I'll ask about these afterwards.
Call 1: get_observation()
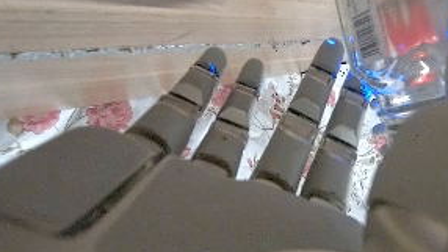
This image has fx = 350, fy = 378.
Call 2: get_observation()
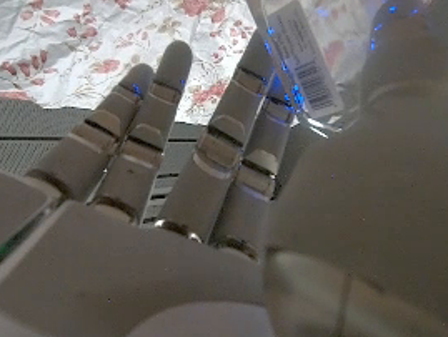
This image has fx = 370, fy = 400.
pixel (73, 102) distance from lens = 79.6cm
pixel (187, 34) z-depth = 70.8cm
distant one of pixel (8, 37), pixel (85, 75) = Pixel (85, 75)
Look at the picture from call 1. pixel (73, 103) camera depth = 46.3cm
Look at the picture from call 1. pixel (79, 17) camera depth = 18.6cm
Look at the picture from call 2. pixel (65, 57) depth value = 63.8cm
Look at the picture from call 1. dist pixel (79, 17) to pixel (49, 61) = 8.3cm
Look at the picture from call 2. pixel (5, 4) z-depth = 52.6cm
